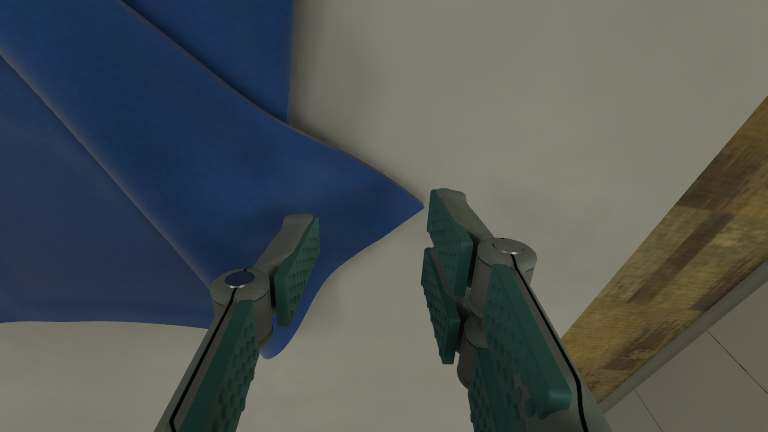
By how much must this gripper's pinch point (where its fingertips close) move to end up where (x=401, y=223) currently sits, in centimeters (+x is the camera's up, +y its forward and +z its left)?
(1.1, 6.7, -1.4)

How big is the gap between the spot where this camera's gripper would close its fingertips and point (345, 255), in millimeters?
81

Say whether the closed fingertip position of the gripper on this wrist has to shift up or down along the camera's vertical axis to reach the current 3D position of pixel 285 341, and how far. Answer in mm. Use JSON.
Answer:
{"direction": "down", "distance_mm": 61}

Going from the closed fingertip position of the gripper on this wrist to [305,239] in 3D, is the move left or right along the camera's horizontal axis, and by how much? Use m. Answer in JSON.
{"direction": "left", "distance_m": 0.023}

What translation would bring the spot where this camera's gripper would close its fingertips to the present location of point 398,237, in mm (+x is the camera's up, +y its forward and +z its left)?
(2, 80, -13)

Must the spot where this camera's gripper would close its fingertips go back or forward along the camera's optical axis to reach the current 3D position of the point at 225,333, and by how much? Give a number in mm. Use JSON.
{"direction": "back", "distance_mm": 54}

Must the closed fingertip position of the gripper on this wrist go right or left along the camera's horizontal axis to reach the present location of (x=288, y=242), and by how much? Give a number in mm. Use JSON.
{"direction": "left", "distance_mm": 27}

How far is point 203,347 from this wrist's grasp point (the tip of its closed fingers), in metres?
0.065

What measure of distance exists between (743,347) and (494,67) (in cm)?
203.2

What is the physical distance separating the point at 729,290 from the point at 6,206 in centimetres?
222.0

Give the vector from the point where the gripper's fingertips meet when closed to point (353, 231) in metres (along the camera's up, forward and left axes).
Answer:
(0.006, 0.068, 0.013)

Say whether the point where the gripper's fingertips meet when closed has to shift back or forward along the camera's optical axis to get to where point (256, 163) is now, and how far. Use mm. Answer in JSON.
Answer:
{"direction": "forward", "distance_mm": 25}

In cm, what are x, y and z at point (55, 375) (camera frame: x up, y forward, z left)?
(-12.1, 26.4, 25.0)

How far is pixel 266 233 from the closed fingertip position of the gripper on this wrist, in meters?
0.073

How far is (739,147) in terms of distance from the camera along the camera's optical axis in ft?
3.578

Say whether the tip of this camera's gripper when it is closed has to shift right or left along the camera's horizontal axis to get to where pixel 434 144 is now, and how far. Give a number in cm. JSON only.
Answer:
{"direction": "right", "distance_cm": 3.0}

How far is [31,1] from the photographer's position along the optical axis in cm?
11.2

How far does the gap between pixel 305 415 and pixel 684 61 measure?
1.252ft

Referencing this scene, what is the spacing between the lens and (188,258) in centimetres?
17.0

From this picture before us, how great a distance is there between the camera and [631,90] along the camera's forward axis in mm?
167
